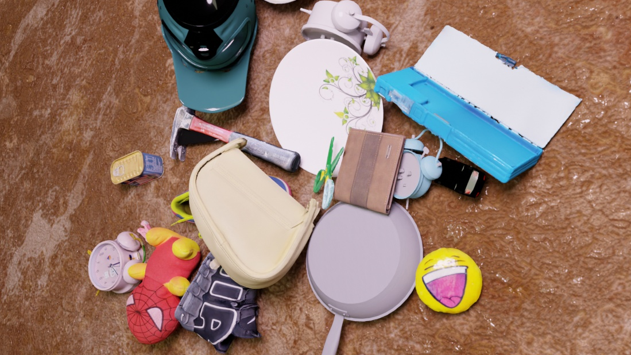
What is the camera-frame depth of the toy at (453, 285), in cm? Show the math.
Opposite edges: (415, 280), (482, 280)
Physical size across the view ≈ 9.6 cm
Apparent size = 482 - 415 = 67 px
Focal length ≈ 530 px
Depth = focal length × physical size / apparent size = 530 × 9.6 / 67 = 75.9 cm
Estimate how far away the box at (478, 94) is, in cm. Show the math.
Opposite edges: (391, 72), (528, 169)
Physical size across the view ≈ 24.5 cm
Apparent size = √((528 - 391)² + (169 - 72)²) = 168 px
Depth = focal length × physical size / apparent size = 530 × 24.5 / 168 = 77.3 cm
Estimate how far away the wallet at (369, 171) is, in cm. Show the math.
Opposite edges: (377, 132), (360, 207)
Physical size across the view ≈ 11.9 cm
Apparent size = √((377 - 360)² + (207 - 132)²) = 77 px
Depth = focal length × physical size / apparent size = 530 × 11.9 / 77 = 81.9 cm
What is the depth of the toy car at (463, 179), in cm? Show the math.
Opposite edges: (439, 160), (486, 178)
Physical size across the view ≈ 7.4 cm
Apparent size = √((486 - 439)² + (178 - 160)²) = 50 px
Depth = focal length × physical size / apparent size = 530 × 7.4 / 50 = 78.4 cm
